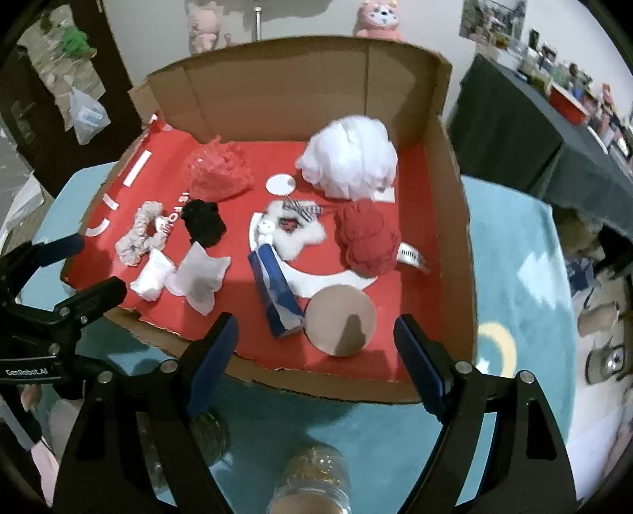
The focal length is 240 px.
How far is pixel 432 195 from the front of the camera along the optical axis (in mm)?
200

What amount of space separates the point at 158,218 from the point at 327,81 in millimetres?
227

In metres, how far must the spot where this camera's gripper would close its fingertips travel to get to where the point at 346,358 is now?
0.06

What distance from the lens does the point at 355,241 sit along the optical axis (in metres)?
0.18

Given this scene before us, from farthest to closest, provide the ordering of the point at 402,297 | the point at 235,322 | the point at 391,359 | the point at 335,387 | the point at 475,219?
the point at 475,219, the point at 402,297, the point at 391,359, the point at 335,387, the point at 235,322

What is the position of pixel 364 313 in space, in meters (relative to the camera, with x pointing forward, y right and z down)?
(0.173, 0.037, 0.045)

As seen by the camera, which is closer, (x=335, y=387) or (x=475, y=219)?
(x=335, y=387)

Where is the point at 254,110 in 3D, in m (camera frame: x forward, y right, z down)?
(0.251, -0.072, -0.169)

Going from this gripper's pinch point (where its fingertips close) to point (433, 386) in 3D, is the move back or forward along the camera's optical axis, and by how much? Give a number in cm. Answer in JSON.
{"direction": "back", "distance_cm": 6.3}

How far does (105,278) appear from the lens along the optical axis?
0.636ft

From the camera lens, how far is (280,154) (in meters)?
0.28

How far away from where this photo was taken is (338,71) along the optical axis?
7.63 inches

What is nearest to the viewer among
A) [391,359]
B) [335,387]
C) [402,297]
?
[335,387]

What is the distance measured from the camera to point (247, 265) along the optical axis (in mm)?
205

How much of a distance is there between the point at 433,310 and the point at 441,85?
7.84 inches

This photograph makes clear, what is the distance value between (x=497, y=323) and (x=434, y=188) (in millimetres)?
136

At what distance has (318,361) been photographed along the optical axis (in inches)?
6.45

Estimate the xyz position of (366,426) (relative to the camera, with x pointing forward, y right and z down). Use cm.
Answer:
(14.2, 3.7, 12.6)

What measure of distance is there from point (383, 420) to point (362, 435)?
0.72 inches

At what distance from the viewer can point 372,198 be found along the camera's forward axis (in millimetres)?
222

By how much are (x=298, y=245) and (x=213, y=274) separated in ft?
0.25

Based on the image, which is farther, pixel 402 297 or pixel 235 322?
pixel 402 297

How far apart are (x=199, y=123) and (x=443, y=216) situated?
0.31 meters

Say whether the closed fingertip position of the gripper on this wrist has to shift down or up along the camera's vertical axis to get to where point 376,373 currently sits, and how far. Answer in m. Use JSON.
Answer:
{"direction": "down", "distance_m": 0.050}

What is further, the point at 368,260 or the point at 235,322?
the point at 368,260

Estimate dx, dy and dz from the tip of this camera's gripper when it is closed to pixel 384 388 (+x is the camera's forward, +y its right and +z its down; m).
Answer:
(0.007, 0.044, 0.051)

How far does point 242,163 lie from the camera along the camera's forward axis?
22.1cm
